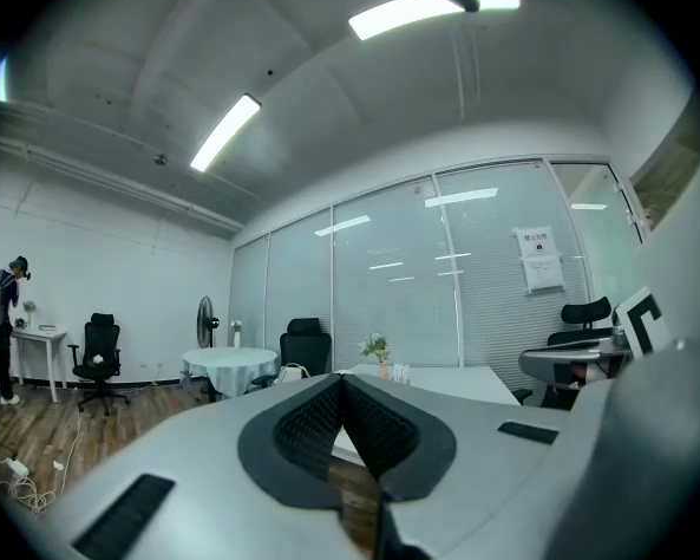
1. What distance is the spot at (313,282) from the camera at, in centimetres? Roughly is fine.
About 189 centimetres
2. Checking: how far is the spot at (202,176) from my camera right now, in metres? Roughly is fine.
About 2.15 metres
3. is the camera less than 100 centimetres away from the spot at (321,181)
No
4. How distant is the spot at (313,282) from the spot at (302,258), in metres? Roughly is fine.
About 0.36 metres
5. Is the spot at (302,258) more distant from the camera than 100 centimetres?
Yes
